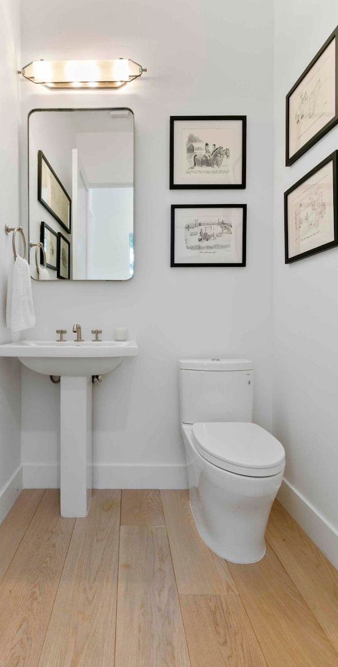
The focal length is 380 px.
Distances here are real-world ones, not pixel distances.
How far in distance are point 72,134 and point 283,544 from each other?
84.3 inches

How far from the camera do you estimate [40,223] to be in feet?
6.48

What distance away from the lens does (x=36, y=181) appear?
1971 mm

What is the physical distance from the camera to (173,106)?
1989 mm

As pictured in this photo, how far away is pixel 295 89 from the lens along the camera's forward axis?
5.70 feet

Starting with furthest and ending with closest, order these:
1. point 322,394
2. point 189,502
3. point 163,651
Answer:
point 189,502 → point 322,394 → point 163,651

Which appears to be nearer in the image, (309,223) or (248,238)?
(309,223)

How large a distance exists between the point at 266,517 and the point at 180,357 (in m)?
0.88

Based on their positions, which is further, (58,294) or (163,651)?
(58,294)

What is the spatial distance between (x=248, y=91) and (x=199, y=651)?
234 centimetres

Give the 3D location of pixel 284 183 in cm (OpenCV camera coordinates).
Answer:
(57, -73, 189)

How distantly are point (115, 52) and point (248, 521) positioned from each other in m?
2.27

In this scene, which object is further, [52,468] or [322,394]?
[52,468]

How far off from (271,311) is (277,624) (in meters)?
1.36

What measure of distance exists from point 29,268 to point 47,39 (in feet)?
3.96

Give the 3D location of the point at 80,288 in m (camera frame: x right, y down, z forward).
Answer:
(-0.46, -0.23, 2.00)

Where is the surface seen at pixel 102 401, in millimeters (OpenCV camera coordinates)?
(-354, 360, 2026)

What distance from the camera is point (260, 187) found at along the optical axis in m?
2.02

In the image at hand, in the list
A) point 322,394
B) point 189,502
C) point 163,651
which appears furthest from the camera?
point 189,502

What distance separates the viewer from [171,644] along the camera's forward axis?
1051mm

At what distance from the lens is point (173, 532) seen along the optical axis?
1605 mm

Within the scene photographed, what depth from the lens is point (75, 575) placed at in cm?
133

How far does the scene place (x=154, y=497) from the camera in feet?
6.30
